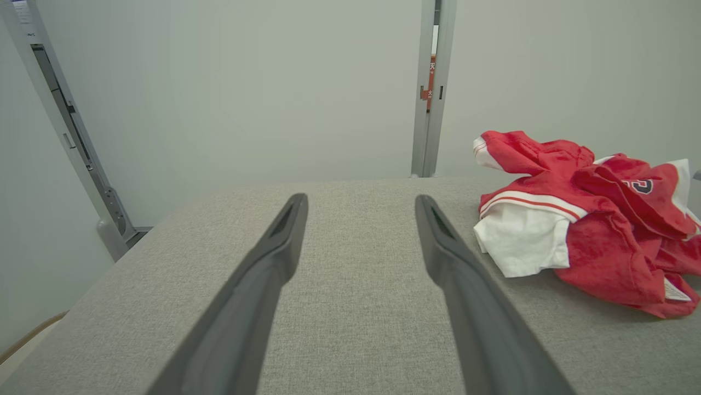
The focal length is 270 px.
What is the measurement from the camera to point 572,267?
239mm

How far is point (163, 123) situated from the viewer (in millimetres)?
738

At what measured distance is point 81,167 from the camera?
0.59 metres

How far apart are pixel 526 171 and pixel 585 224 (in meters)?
0.08

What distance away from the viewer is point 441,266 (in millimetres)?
79

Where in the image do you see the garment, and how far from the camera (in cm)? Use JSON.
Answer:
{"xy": [591, 230], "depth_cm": 23.0}

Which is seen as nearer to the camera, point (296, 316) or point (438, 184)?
point (296, 316)

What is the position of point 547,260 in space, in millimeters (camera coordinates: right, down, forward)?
(172, 62, 228)

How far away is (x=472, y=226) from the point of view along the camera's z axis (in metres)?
0.35

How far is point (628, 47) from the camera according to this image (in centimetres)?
66.8

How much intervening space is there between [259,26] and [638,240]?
776 mm

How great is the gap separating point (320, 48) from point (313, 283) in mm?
593

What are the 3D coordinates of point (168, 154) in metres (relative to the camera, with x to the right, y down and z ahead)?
(-0.541, -0.104, 0.780)

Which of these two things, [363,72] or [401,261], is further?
[363,72]

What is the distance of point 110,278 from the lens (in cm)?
31.8

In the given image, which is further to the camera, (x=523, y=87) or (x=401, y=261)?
(x=523, y=87)

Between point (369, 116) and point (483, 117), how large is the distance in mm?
322

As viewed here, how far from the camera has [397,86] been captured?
70.9 centimetres
